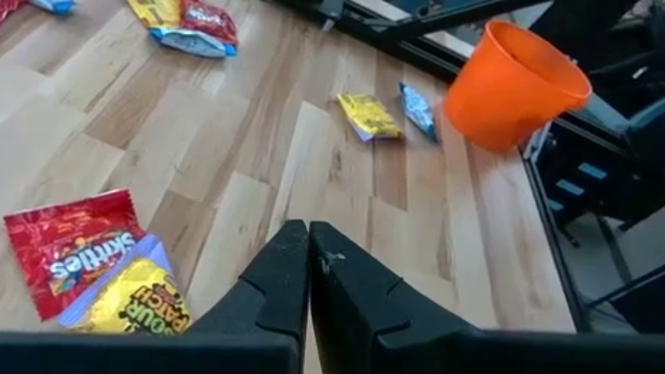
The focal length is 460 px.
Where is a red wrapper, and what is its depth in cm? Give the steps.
Pixel: (71, 238)
Endpoints: (22, 269), (138, 224)
Span in pixels = sqrt((138 - 22)^2 + (269 - 224)^2) = 124 px
Actual span ≈ 7.8 cm
Depth = focal length * actual span / span in pixels = 460 * 7.8 / 124 = 28.9 cm
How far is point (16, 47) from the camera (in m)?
0.407
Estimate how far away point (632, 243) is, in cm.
200.7
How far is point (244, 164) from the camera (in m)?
0.418
